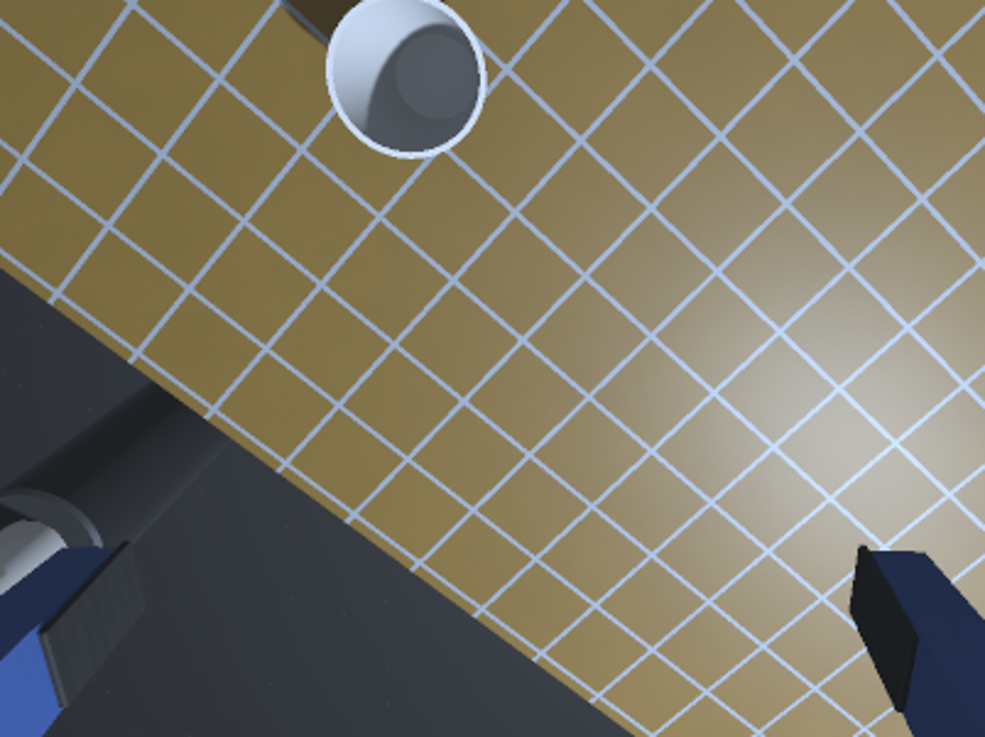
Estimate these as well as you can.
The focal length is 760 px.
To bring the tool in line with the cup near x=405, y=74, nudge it left.
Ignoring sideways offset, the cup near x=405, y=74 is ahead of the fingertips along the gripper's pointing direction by 14.9 in.
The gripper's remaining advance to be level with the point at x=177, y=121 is 14.9 in.
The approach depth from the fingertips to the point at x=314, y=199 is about 14.9 in.
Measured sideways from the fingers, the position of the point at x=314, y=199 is 6.0 in left.
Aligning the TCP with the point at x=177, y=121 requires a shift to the left.
